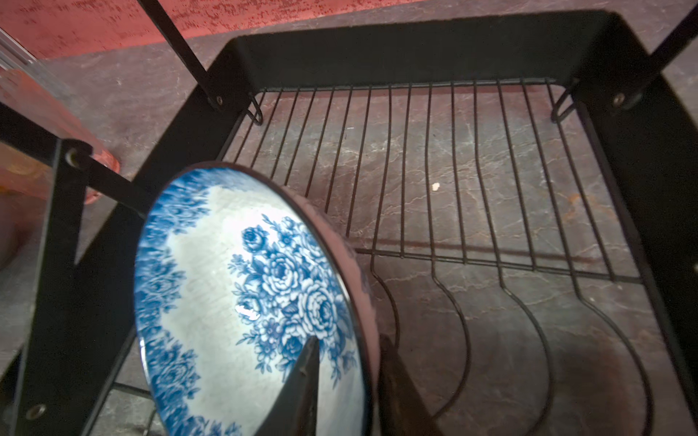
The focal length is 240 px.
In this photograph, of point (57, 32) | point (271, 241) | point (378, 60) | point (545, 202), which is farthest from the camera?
point (57, 32)

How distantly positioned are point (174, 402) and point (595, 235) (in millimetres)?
260

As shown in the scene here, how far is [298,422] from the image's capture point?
2.44 inches

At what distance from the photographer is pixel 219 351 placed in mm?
132

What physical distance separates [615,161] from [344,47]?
0.197m

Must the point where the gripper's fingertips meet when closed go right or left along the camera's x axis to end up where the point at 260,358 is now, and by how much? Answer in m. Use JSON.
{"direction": "left", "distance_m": 0.043}

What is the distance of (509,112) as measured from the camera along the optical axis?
0.213 meters

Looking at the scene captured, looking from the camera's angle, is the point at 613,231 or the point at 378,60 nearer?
the point at 613,231

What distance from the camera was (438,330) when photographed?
0.148 metres

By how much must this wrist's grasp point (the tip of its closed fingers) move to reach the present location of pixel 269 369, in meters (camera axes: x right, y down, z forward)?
(-0.037, 0.025, 0.032)

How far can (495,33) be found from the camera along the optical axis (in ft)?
0.582

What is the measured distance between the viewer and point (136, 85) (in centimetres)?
34.2

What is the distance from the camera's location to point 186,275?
129 mm

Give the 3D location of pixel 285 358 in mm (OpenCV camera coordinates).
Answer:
(-30, 70, 125)

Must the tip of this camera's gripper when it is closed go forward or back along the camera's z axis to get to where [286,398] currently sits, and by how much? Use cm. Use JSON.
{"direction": "back", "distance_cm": 2.7}

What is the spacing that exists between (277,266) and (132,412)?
0.453ft

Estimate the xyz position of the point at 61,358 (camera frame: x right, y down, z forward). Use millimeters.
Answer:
(-139, 67, 120)

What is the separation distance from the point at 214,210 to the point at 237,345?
0.228 ft

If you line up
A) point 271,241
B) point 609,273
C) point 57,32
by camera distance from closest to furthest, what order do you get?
point 271,241 → point 609,273 → point 57,32

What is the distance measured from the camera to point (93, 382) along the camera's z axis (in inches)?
5.29

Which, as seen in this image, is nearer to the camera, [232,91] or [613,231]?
[613,231]

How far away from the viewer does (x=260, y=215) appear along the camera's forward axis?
0.120 metres

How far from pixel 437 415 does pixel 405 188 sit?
0.134m

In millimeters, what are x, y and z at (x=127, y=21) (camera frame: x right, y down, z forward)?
(-357, -293, 403)

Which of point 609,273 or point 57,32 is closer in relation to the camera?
point 609,273

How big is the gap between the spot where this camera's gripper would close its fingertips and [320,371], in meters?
0.021

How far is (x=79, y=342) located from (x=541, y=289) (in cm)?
26.0
